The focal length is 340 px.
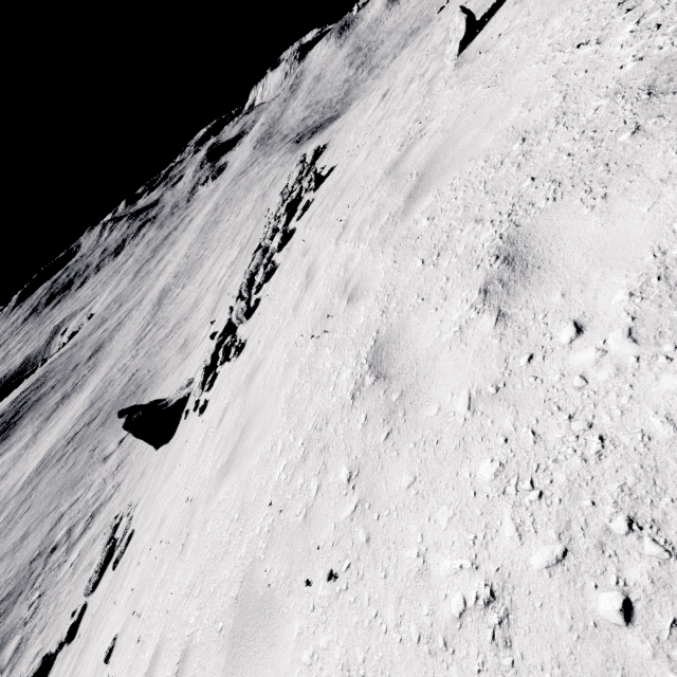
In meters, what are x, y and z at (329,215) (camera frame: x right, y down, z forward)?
(-0.20, -2.72, 7.46)

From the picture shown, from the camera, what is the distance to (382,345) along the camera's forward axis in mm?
2760

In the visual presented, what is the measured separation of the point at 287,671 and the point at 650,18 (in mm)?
4574

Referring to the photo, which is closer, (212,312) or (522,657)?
(522,657)

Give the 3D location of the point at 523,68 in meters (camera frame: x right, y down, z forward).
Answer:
(1.87, -2.74, 3.44)

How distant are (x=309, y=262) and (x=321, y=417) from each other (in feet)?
14.4

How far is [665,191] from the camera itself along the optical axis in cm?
143

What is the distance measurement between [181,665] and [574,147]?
16.7ft

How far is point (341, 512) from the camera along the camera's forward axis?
85.3 inches

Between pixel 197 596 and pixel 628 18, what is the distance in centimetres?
616

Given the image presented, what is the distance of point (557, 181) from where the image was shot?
2018 millimetres

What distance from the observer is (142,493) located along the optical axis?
12.5m

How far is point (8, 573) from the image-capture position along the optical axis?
1772cm

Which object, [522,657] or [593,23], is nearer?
[522,657]

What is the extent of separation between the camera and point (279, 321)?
21.6ft

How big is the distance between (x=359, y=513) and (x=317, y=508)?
0.50 metres

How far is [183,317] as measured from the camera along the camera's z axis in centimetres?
2944

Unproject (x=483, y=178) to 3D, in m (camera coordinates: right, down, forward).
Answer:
(1.20, -1.32, 2.78)

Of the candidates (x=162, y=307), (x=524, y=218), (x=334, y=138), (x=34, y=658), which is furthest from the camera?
(x=162, y=307)

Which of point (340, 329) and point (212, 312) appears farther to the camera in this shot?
point (212, 312)

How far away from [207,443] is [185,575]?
293cm

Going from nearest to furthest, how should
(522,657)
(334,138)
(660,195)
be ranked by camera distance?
(522,657), (660,195), (334,138)

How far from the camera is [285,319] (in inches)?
246
